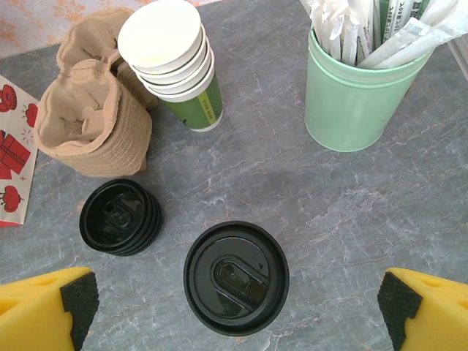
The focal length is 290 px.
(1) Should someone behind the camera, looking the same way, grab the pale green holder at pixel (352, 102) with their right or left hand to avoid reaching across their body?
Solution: right
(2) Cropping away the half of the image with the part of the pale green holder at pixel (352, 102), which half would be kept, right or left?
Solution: left
